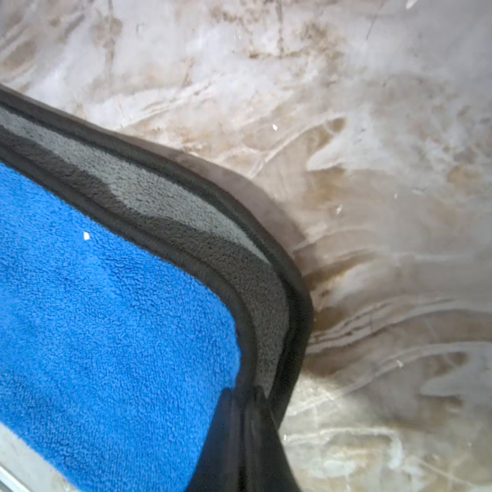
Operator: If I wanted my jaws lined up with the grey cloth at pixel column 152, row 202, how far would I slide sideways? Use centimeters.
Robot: left: 4.3 cm
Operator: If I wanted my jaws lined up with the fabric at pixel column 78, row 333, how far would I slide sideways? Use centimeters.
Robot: left: 8.6 cm
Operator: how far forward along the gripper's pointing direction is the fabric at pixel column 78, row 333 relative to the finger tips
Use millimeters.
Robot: roughly 45 mm
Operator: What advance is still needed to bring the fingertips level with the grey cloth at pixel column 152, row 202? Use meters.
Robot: roughly 0.058 m
